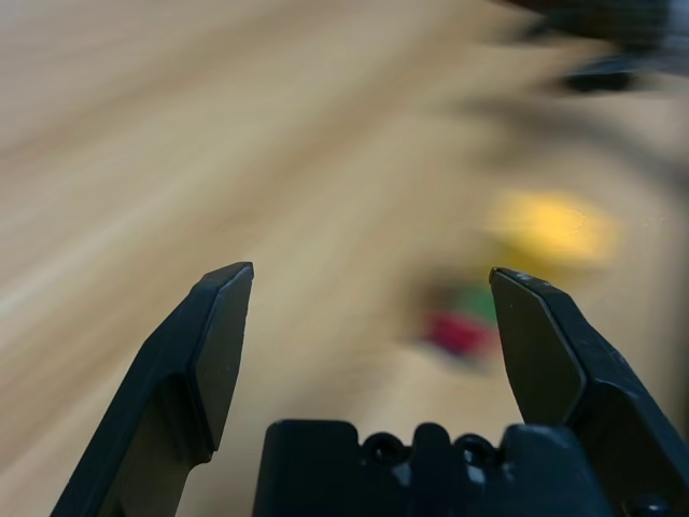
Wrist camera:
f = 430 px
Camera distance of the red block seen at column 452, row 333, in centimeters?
The depth is 28.8 centimeters.
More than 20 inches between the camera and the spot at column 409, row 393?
no
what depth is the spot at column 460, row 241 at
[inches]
The spot at column 460, row 241 sits about 13.3 inches away.
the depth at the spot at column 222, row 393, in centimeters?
Roughly 9.2 centimeters from the viewpoint.
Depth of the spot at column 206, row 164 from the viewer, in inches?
Somewhere near 14.0 inches.
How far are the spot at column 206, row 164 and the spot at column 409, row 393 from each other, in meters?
The distance is about 0.245 meters.
